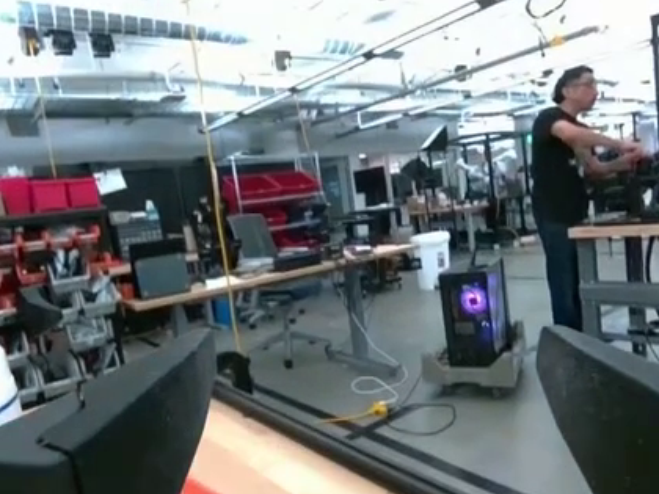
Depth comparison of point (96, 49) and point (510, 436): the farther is point (96, 49).
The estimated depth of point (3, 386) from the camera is 0.27 m.
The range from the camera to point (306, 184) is 3.60 m.
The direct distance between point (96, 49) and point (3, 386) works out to 3.97 m.
